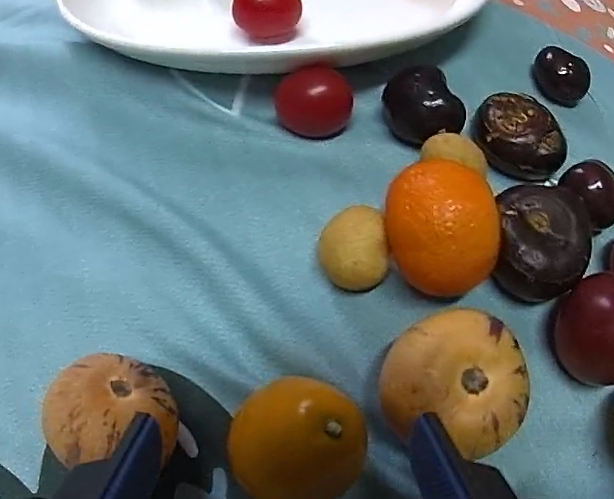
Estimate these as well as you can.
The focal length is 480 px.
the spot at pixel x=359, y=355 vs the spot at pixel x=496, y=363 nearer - The spot at pixel x=496, y=363.
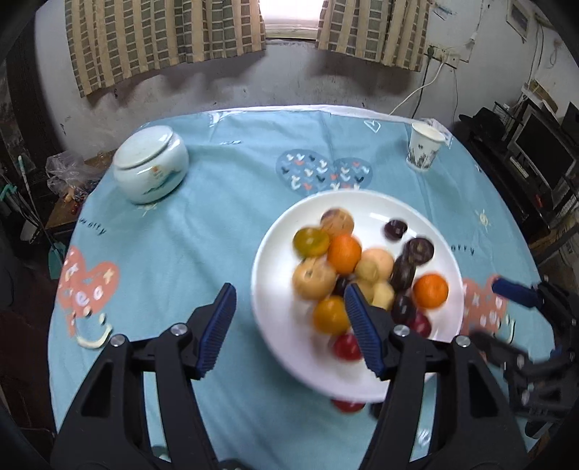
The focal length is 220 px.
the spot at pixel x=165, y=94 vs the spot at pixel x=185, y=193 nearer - The spot at pixel x=185, y=193.
